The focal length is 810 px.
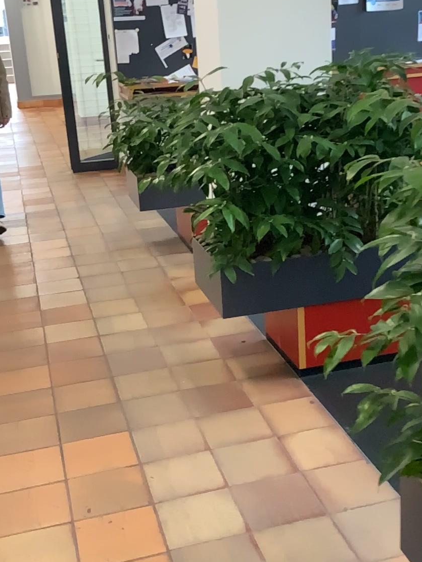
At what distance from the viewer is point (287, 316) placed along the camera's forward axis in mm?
3384

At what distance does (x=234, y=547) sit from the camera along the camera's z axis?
2.35 m

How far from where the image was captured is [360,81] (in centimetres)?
325

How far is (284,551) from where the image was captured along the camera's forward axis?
7.61 feet

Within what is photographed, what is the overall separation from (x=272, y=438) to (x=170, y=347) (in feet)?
3.17

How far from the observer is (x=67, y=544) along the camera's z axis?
7.96 feet

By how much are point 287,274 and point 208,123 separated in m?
0.69

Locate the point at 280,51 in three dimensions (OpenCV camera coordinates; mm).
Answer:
(344, -1143, 3968)

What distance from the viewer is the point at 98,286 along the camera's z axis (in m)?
4.63

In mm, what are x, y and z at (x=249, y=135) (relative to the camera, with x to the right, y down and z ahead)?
(148, -555, 3040)

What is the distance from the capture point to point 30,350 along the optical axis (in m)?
3.84

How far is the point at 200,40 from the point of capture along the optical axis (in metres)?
3.95

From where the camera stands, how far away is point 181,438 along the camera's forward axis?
298 centimetres

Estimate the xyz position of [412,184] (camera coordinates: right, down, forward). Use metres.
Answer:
(0.35, -0.17, 1.37)

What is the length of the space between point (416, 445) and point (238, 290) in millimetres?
1775
